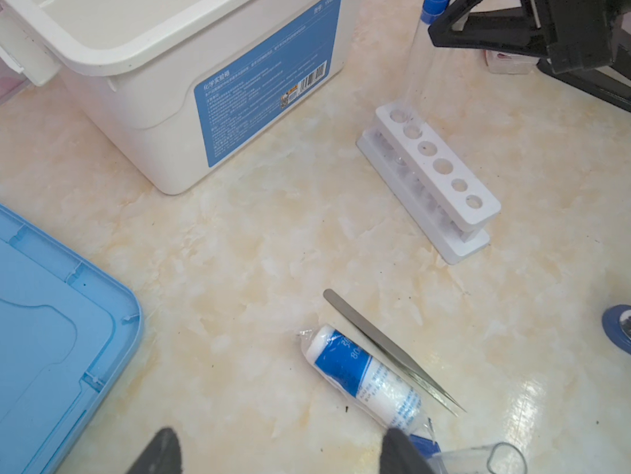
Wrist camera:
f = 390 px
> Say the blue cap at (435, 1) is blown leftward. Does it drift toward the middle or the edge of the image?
The middle.
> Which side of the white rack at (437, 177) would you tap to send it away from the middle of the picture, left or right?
Left.
